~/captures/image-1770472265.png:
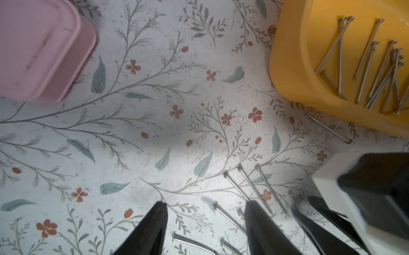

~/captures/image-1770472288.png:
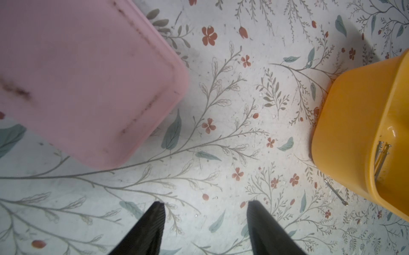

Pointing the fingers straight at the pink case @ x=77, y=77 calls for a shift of 7.0 centimetres left and 7.6 centimetres up.
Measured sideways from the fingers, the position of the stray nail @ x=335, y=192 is 21.0 centimetres right.
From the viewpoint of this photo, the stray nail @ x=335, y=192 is 23.0 centimetres away.
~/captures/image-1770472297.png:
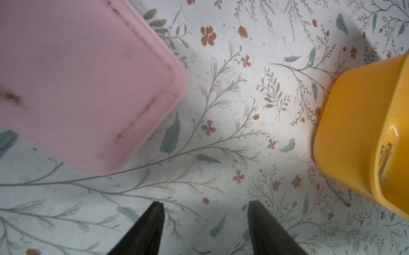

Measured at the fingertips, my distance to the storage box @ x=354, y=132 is 17.2 centimetres.
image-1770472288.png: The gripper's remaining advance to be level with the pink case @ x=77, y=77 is 2.0 centimetres.
